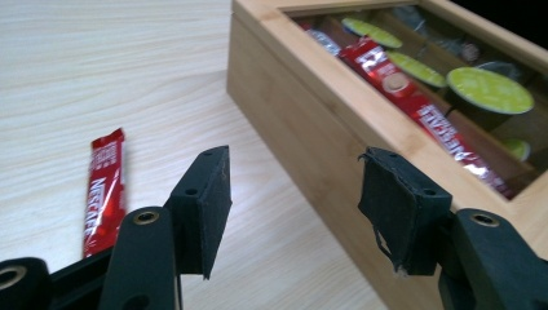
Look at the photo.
In three-dimensional space, how far apart are the spot at pixel (x=193, y=111) and the spot at pixel (x=189, y=293)? Measure in centimetres.
14.7 centimetres
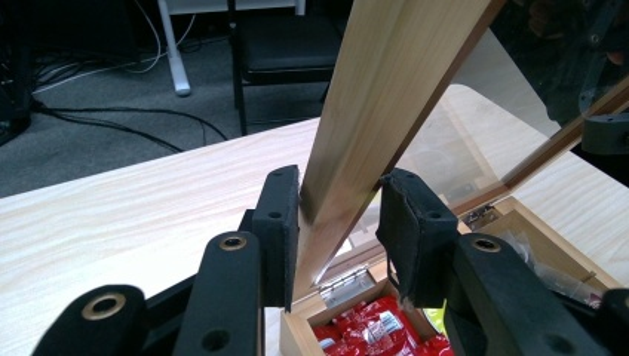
In three-dimensional space, how far apart are the spot at pixel (x=349, y=316) and the spot at pixel (x=313, y=239)? Measure in centimetres.
10.4 centimetres
